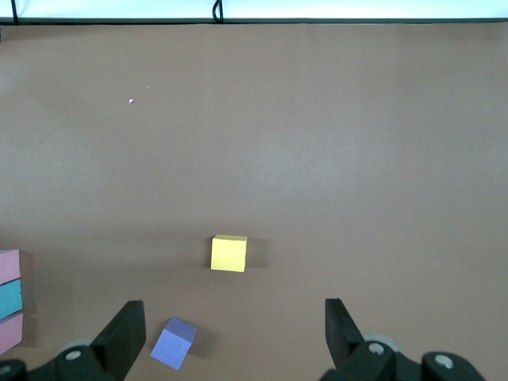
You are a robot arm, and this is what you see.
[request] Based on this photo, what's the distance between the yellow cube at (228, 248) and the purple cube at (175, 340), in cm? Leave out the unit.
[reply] 20.3
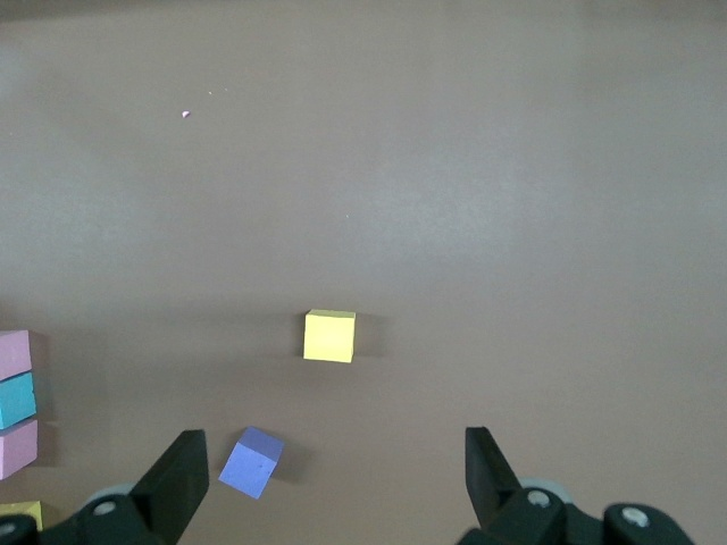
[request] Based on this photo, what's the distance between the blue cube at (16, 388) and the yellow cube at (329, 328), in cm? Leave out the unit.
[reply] 45.5
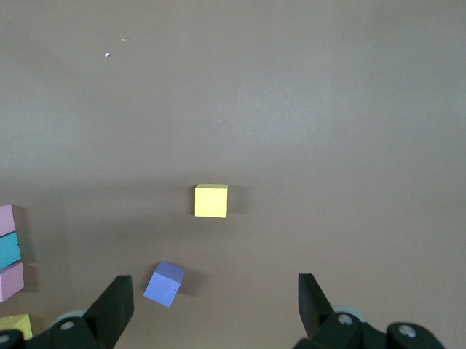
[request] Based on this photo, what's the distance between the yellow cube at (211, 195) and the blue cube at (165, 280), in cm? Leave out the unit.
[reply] 20.1
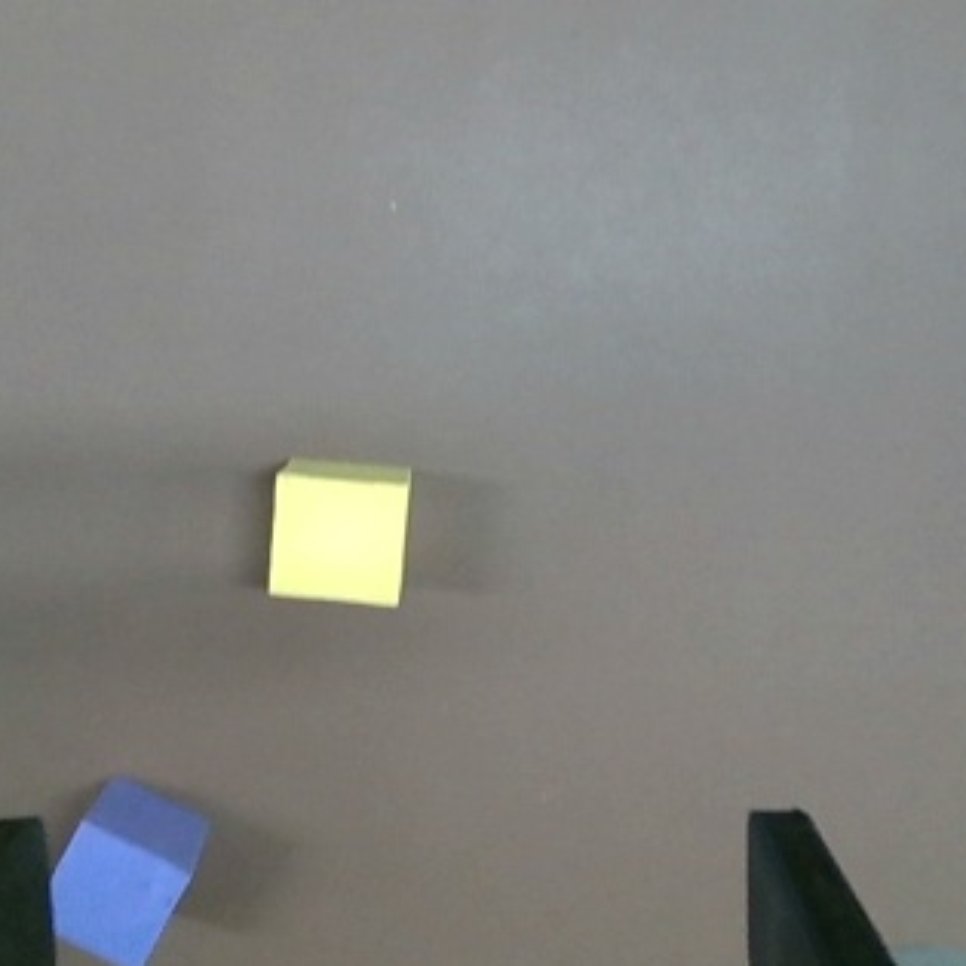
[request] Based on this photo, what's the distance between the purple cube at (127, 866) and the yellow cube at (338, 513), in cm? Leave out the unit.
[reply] 20.3
